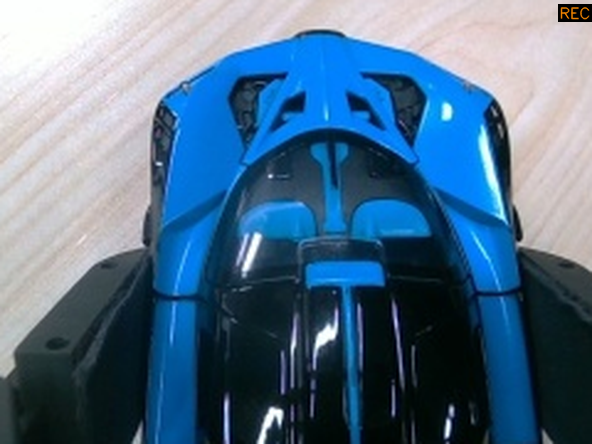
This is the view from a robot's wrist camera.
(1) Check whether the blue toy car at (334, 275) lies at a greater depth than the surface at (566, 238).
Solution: no
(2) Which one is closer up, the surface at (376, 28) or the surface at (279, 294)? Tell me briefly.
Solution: Closer: the surface at (279, 294)
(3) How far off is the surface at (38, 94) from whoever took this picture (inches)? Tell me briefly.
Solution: Depth: 5 inches.
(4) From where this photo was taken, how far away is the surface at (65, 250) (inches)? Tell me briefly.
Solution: The surface at (65, 250) sits about 5 inches away.
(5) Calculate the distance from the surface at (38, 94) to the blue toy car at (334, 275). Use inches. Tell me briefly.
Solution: Just about 4 inches.
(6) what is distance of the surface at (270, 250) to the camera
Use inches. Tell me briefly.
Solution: Estimated at 3 inches.
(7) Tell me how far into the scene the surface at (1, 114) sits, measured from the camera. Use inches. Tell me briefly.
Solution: I'd estimate 5 inches.
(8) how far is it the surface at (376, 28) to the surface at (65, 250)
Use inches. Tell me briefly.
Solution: I get 4 inches.
